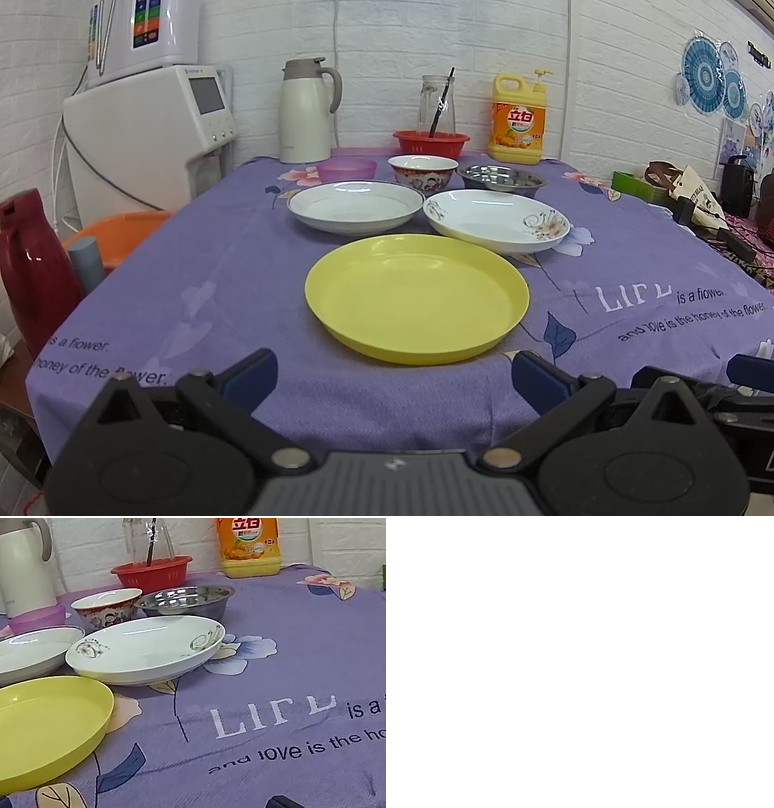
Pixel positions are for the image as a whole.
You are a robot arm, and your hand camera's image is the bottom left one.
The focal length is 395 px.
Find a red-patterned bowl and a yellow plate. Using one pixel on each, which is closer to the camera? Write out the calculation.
Red-patterned bowl: pixel (108, 608), depth ≈ 55.1 cm
Yellow plate: pixel (17, 735), depth ≈ 34.2 cm
Depths: 34.2 < 55.1
Answer: yellow plate
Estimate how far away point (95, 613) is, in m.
0.56
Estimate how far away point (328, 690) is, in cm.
31.5
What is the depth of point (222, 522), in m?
0.82
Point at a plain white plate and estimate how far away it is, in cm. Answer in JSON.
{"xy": [23, 653], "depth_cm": 55.0}
